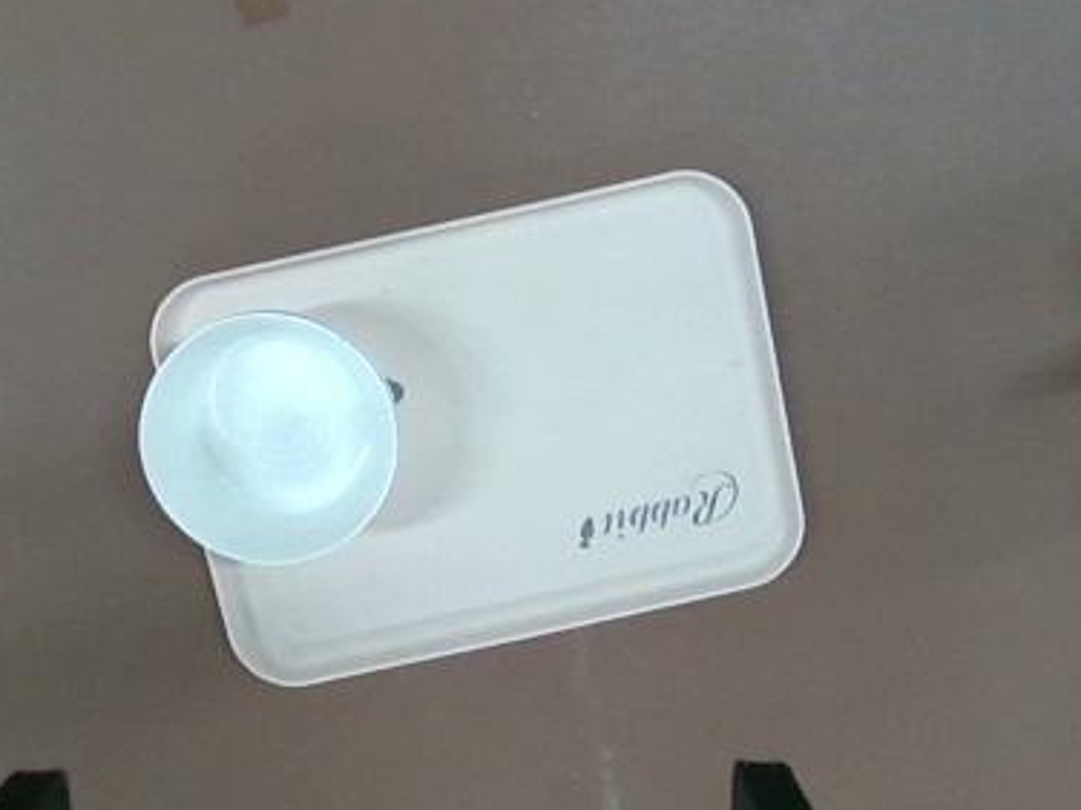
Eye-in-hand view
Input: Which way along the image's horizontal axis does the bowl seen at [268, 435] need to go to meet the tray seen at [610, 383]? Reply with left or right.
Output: Right
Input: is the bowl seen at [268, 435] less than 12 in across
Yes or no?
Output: Yes
